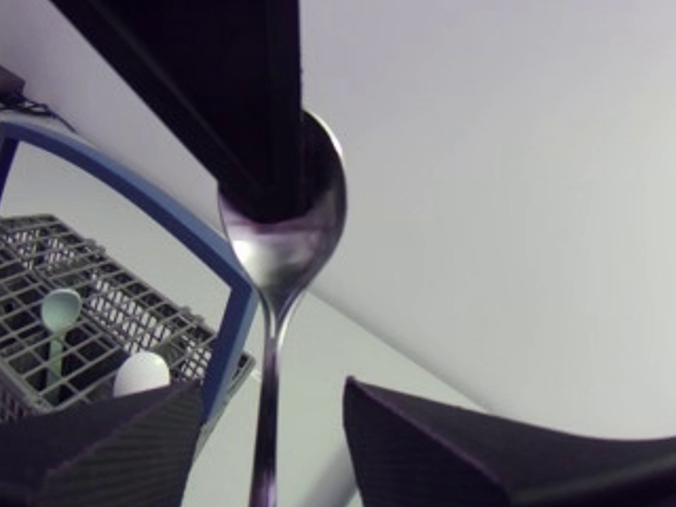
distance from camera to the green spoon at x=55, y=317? Approximately 24.0cm
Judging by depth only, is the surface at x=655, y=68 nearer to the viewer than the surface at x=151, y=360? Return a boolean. False
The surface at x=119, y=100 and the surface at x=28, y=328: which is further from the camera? The surface at x=119, y=100
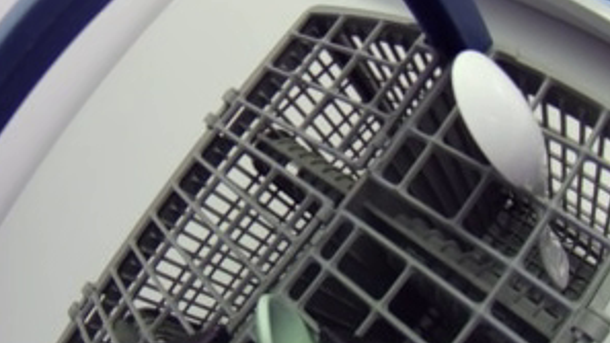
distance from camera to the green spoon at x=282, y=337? Approximately 9.9cm
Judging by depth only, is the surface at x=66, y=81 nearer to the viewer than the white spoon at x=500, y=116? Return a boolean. False
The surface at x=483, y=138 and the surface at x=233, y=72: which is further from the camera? The surface at x=233, y=72
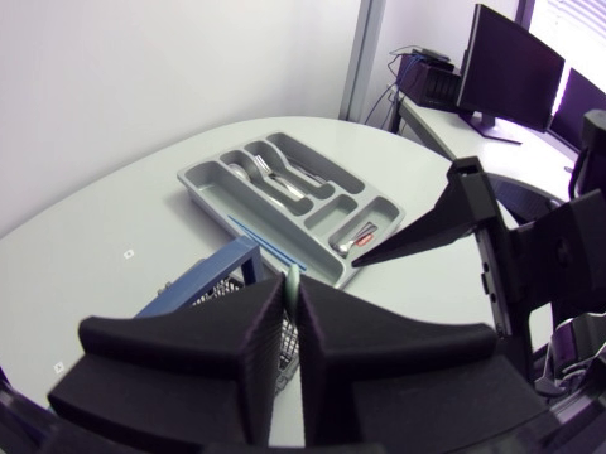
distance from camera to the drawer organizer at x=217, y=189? Approximately 56.0cm
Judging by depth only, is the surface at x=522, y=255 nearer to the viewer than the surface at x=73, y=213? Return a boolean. True
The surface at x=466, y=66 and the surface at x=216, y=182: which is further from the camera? The surface at x=466, y=66
